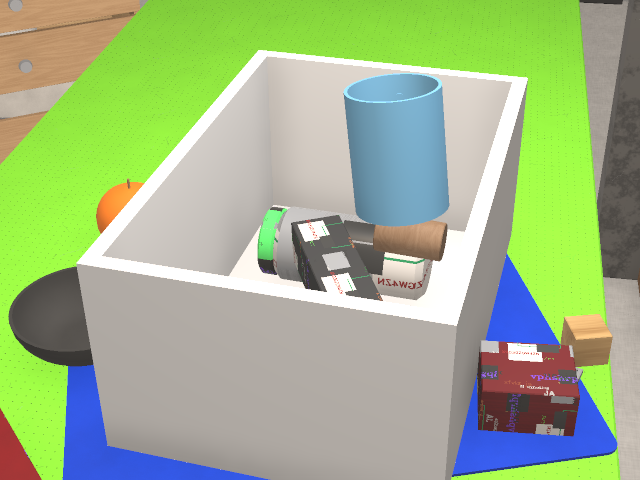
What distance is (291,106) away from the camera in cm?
101.0

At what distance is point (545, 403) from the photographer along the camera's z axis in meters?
0.78

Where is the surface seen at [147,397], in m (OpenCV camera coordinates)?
(-0.126, 0.115, 0.748)

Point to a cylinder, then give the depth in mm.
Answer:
[412,240], 866 mm

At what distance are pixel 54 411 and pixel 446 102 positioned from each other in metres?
0.45

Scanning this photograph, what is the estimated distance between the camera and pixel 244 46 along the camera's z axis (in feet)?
4.76

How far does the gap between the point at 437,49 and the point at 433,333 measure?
0.86 metres

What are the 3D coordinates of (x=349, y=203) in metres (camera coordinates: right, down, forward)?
(0.030, -0.037, 1.052)

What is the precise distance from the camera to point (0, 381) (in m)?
0.86

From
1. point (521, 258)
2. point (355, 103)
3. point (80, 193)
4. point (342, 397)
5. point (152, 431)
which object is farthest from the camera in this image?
point (80, 193)

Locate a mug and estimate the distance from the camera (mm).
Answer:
[397,148], 825 mm

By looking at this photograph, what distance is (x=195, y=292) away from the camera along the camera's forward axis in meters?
0.68

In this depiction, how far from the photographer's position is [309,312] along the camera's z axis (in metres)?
0.66

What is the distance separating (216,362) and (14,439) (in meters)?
0.17

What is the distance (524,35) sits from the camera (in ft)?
4.83

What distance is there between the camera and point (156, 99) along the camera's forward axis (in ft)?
4.30

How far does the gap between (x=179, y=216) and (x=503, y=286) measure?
31.8 centimetres

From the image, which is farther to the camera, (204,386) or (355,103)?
(355,103)

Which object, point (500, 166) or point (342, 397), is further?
point (500, 166)
